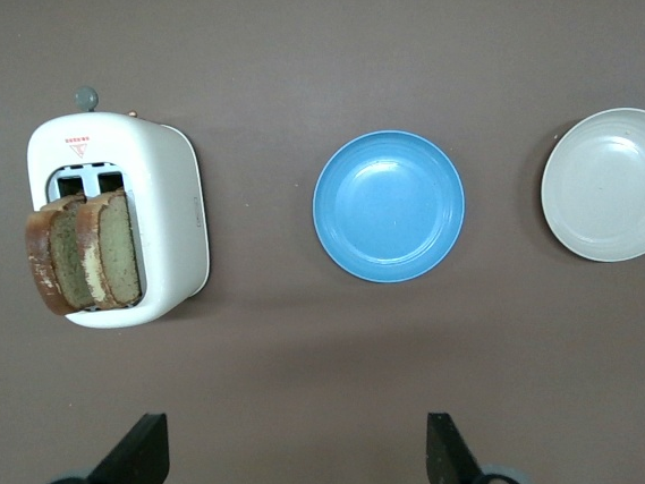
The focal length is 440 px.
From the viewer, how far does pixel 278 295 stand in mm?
621

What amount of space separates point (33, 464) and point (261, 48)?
2.306 ft

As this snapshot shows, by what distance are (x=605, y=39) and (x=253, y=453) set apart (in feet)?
2.476

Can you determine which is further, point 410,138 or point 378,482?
point 378,482

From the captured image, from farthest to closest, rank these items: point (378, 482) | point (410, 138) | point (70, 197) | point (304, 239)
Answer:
point (378, 482), point (304, 239), point (410, 138), point (70, 197)

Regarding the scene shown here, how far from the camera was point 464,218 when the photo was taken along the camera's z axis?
60.1 cm

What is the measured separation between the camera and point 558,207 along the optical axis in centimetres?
58.6

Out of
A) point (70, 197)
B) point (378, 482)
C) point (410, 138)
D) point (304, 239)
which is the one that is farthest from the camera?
point (378, 482)

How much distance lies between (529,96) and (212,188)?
1.444 ft

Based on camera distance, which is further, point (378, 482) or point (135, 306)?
point (378, 482)

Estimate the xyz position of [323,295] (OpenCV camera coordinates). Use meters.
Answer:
(0.002, 0.075, 0.620)

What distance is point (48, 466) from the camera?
26.15 inches

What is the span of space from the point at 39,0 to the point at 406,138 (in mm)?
506

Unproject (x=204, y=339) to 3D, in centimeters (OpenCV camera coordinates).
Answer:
(-17.0, 14.1, 63.2)

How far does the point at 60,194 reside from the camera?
0.452 meters

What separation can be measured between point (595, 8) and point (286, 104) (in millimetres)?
415

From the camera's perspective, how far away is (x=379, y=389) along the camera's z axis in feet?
2.088

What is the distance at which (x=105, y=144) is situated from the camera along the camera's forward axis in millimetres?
438

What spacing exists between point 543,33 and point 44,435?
2.985ft

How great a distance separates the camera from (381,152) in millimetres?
583

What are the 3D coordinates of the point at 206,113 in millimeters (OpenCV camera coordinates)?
(-154, -170, 590)

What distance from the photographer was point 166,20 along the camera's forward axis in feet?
1.889

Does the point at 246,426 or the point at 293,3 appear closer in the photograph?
the point at 293,3
